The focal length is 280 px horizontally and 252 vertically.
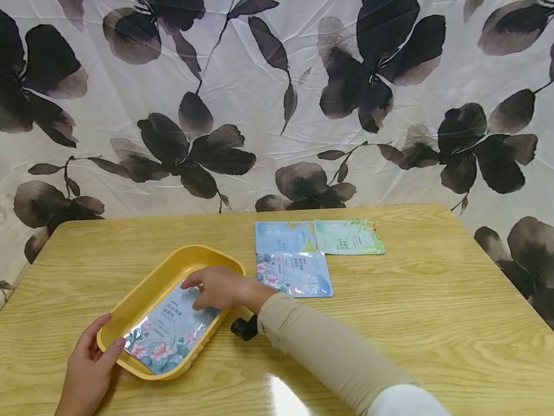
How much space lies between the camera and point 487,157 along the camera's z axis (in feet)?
2.027

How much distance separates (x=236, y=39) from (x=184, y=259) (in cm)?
47.2

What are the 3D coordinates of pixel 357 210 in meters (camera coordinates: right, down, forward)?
(0.213, 0.006, 0.754)

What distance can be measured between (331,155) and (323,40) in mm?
248

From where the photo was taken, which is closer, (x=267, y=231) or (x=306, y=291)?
(x=306, y=291)

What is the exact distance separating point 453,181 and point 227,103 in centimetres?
56.8

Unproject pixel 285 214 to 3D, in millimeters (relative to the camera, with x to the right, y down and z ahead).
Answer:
(21, 19, 723)

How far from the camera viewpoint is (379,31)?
473 millimetres

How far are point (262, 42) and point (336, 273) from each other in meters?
0.493

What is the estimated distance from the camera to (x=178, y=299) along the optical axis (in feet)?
1.695

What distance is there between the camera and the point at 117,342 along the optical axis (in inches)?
15.94

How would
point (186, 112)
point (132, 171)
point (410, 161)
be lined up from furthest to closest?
point (410, 161), point (132, 171), point (186, 112)

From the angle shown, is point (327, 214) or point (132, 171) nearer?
point (132, 171)

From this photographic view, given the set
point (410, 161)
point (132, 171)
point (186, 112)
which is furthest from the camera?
point (410, 161)

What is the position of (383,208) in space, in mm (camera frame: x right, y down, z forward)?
(283, 1, 759)

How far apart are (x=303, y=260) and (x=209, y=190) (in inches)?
11.13

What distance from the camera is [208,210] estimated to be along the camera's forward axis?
0.712 m

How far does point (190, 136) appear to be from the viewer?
0.564 m

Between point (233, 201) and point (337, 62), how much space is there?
39.8 centimetres

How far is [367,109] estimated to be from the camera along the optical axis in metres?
0.563

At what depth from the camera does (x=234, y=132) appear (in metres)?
0.563

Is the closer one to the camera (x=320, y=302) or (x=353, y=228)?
(x=320, y=302)

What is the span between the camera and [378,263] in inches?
24.27
